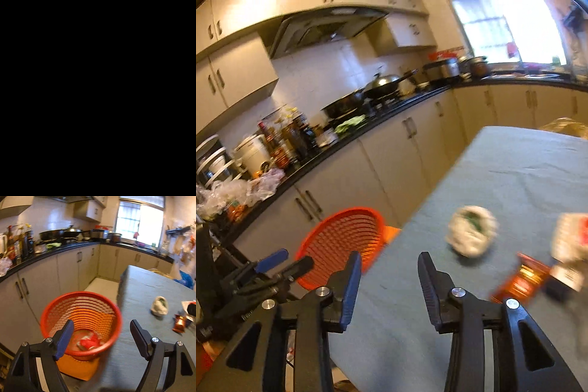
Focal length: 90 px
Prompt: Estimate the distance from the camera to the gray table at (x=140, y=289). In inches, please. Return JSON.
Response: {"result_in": 14.3}

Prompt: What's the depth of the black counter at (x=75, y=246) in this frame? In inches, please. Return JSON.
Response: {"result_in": 35.6}

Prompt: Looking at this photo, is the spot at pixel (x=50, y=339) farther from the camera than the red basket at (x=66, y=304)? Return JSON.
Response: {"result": false}

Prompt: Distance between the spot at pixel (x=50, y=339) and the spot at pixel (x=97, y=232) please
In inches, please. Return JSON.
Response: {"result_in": 71.4}

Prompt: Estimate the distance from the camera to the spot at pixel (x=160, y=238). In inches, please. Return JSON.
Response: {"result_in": 58.8}

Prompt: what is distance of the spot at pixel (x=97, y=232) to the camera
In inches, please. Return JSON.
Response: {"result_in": 56.8}

